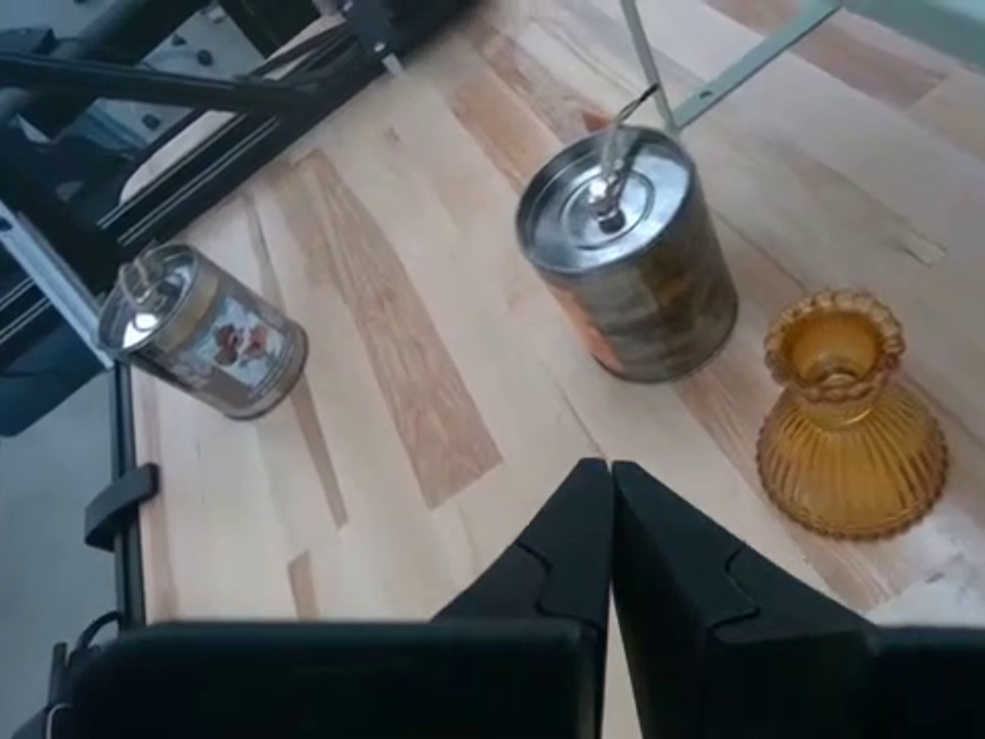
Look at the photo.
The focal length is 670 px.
Estimate the camera's range to the amber holder. Measure in centimeters. A rough figure will do.

Depth: 21 cm.

Edge to edge, how wide is the amber holder? Measure in centimeters. A rough figure will do.

Looks like 6 cm.

